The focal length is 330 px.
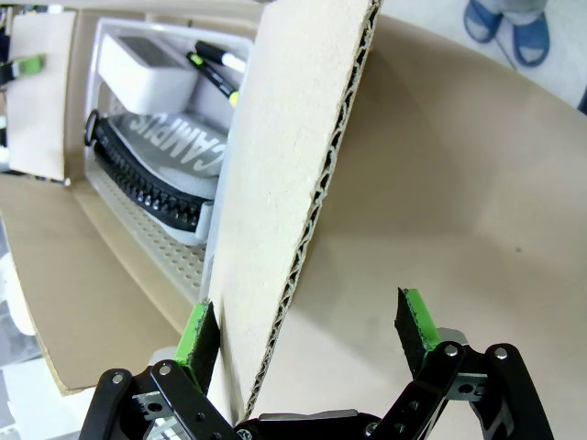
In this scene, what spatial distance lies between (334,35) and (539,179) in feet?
0.518

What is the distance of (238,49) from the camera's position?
0.907ft

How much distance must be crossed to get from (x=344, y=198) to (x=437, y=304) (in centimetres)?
10.6

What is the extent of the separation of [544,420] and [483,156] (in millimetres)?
160

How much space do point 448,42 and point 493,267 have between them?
14.7 centimetres

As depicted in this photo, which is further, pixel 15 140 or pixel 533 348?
pixel 15 140

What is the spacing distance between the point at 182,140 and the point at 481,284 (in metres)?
0.268

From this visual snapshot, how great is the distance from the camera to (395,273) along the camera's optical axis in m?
0.238

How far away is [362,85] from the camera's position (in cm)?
21.9

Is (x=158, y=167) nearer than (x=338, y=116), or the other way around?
(x=338, y=116)

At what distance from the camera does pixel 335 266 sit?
0.272 metres

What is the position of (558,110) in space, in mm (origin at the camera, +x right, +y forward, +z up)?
(153, 142, 68)

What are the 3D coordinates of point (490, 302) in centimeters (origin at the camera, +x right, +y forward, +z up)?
(13.2, 19.5, -5.1)

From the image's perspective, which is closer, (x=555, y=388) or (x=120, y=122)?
(x=555, y=388)

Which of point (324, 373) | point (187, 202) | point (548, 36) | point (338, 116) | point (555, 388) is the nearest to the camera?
point (338, 116)

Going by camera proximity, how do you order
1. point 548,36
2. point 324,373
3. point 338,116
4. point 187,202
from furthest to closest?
point 324,373 → point 187,202 → point 548,36 → point 338,116

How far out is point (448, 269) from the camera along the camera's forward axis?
0.693 feet

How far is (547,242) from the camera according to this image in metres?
0.163

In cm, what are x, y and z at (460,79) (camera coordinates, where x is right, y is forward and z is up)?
(10.4, 17.6, 9.2)

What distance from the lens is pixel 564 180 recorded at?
0.149m

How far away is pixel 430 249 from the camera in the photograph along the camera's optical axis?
0.712ft

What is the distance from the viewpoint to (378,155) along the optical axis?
22.6 cm

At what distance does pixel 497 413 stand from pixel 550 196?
14.2 centimetres
